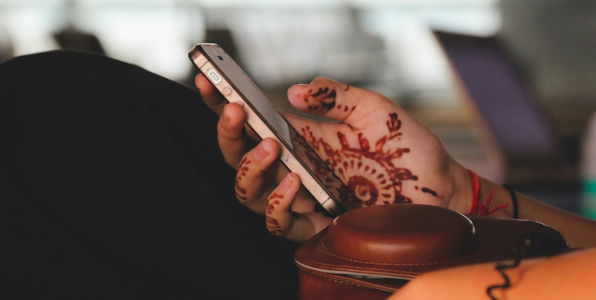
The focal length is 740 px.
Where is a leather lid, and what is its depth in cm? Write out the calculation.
Location: (416, 242)
Edges: (297, 251), (559, 235)
Apparent span = sqrt((559 - 297)^2 + (251 - 235)^2) = 262 px
Actual span: about 11.0 cm
Depth = focal length * actual span / apparent span = 740 * 11.0 / 262 = 31.1 cm
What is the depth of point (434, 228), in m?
0.305
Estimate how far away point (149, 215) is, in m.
0.376
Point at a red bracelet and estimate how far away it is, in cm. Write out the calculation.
Location: (477, 197)
Edges: (468, 170), (489, 214)
Apparent span = sqrt((489 - 468)^2 + (214 - 170)^2) = 49 px
Actual span: about 3.0 cm
Depth = focal length * actual span / apparent span = 740 * 3.0 / 49 = 45.3 cm
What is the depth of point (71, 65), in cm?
40.6
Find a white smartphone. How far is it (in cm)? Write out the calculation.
Location: (274, 128)
Edges: (196, 45), (348, 209)
Apparent span = sqrt((348 - 196)^2 + (209 - 45)^2) = 224 px
Actual span: about 12.1 cm
Depth = focal length * actual span / apparent span = 740 * 12.1 / 224 = 40.0 cm
